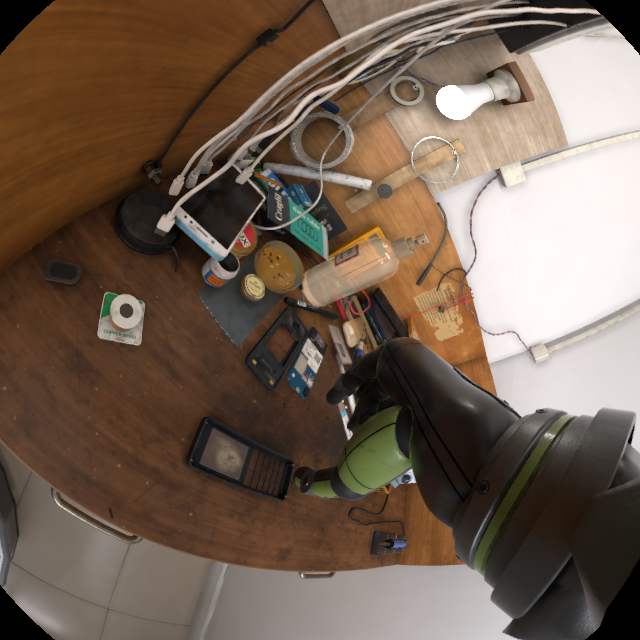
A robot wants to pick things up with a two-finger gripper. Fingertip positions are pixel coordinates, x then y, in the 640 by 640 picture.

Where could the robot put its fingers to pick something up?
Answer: [[235, 498], [255, 432]]

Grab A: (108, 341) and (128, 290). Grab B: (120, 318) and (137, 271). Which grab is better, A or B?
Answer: A

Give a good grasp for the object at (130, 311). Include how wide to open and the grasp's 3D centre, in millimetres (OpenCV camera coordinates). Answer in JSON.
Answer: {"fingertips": [[100, 300], [147, 333]], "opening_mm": 49, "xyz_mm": [-158, -2, 159]}

